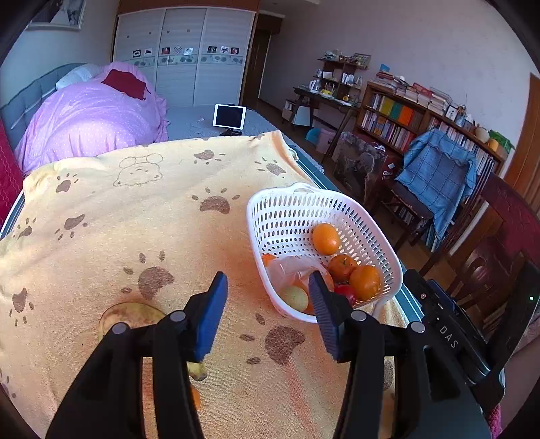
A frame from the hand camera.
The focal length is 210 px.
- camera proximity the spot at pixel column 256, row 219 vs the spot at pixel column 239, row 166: spot at pixel column 256, row 219
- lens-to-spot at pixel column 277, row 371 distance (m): 0.17
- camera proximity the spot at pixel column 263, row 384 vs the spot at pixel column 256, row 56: spot at pixel column 263, row 384
